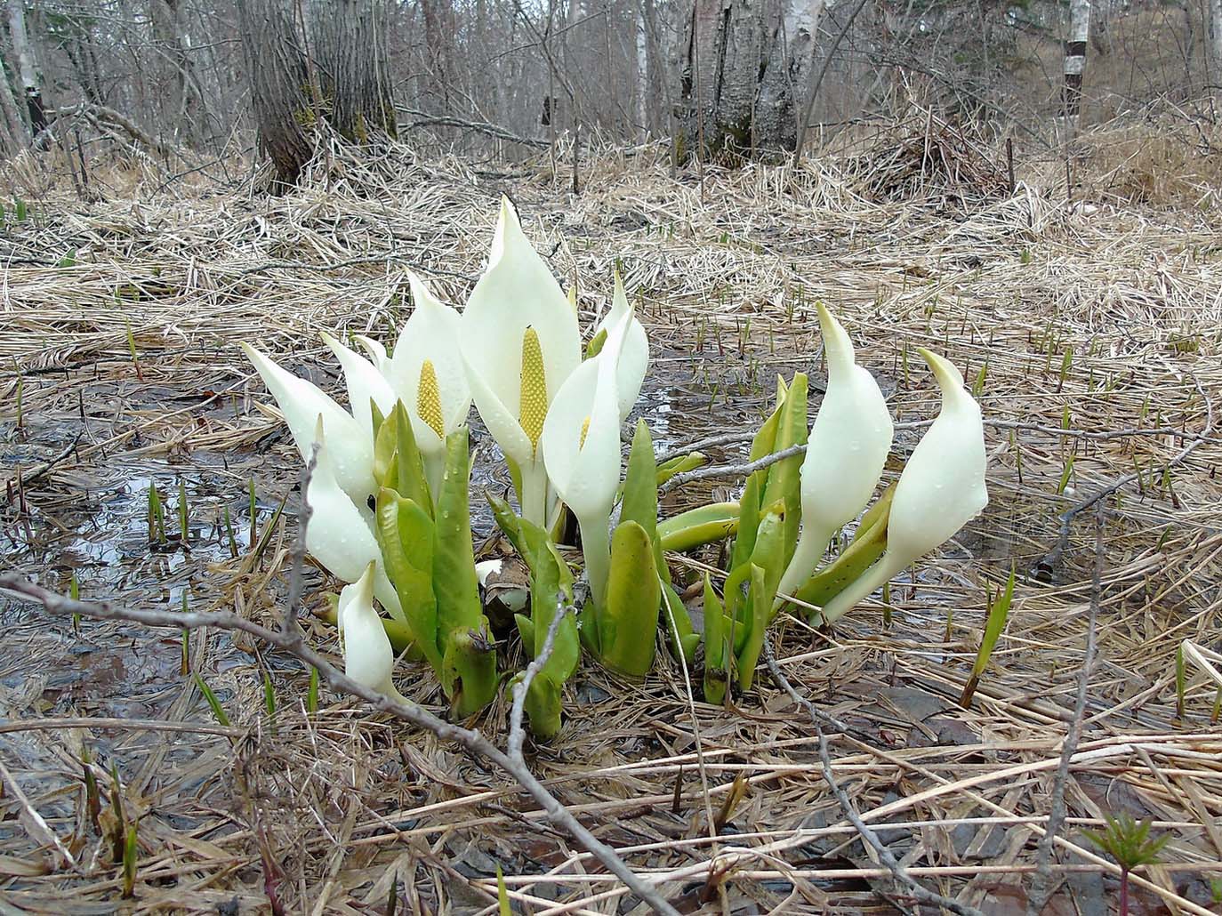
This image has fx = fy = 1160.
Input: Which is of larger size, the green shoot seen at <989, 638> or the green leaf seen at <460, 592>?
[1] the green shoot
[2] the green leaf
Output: [2] the green leaf
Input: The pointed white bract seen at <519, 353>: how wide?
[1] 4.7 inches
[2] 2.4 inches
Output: [2] 2.4 inches
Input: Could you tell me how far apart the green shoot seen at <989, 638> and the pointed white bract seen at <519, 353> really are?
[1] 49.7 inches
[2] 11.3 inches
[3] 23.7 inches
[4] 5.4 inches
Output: [2] 11.3 inches
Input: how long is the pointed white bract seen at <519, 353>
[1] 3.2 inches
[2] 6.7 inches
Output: [2] 6.7 inches
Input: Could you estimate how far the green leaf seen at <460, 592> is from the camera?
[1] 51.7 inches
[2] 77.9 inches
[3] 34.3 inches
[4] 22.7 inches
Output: [4] 22.7 inches
